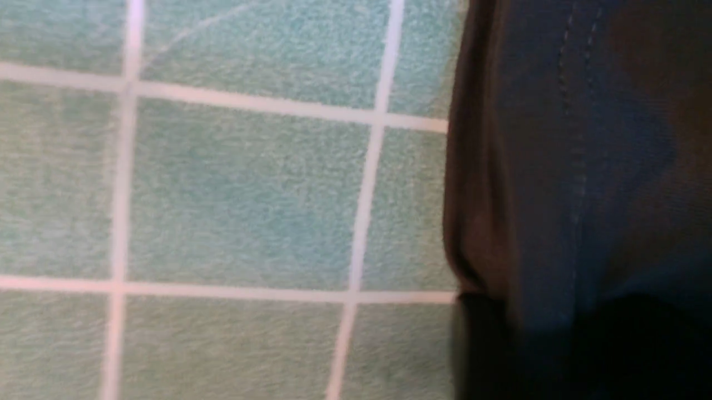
Q: If I drew a straight line from point <532, 319> to point <573, 79>, how long would it be (inches)? Roughly is fine. Answer in a sentence.
A: It comes to 2 in.
Q: If I drew a straight line from point <676, 187> to point <269, 346>, how long would it be (inches)? Roughly is fine. Answer in a sentence.
A: It comes to 4 in.
Q: If I drew a straight line from point <207, 171> to point <635, 263>, how long would it be (inches)? Roughly is fine. Answer in a sentence.
A: It comes to 4 in.
Q: At what distance from the camera does point <573, 79> appear (inches)? Roughly is fine. Tell me briefly.
A: Roughly 4 in from the viewpoint.
Q: Estimate depth: point <676, 187>. Use inches. Roughly is fine. Answer in a sentence.
A: It's 4 in away.
Q: What's the range from the camera to point <207, 171> (inches)? Roughly is fine. Tell me briefly.
A: Roughly 4 in from the viewpoint.
